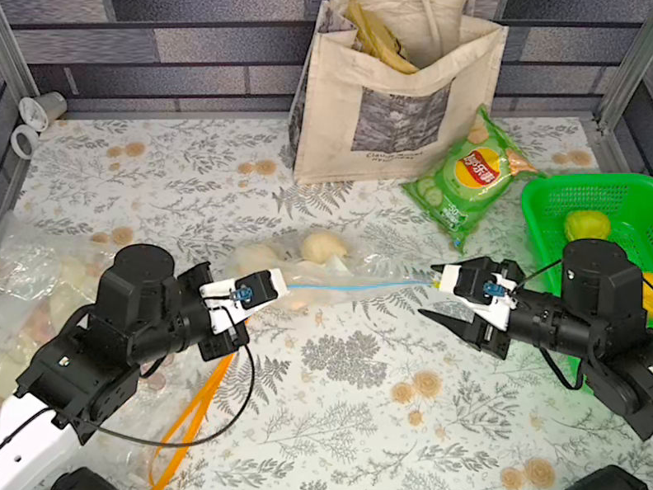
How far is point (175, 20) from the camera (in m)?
1.101
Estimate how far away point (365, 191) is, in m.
1.115
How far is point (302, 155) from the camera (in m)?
1.083
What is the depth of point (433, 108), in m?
0.986
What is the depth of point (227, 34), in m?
1.128
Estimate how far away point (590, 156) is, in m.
1.176
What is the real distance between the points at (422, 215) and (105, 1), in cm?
68.7
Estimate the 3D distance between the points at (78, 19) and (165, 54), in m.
0.167
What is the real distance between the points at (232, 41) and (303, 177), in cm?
29.4
